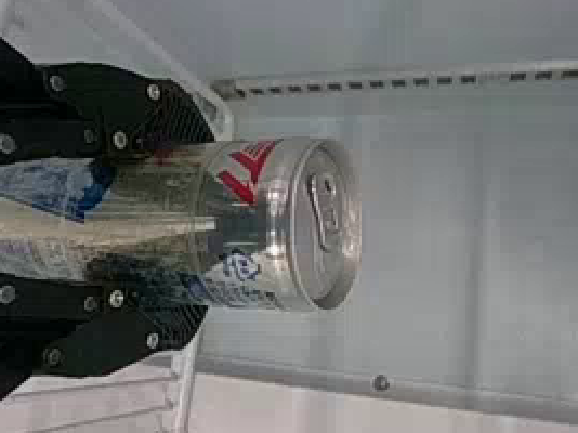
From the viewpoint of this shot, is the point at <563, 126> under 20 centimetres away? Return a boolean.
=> false
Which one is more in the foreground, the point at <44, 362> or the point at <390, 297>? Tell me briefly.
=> The point at <44, 362> is nearer the lens.
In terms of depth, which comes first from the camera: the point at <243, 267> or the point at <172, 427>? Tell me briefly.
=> It looks like the point at <243, 267> is nearer.
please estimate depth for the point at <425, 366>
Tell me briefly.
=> 27.8 centimetres from the camera.
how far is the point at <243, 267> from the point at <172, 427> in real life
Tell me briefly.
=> approx 21.7 centimetres
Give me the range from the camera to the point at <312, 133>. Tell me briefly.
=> Estimated at 33.6 centimetres.
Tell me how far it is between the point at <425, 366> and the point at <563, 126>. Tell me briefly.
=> About 17.1 centimetres, straight-line.
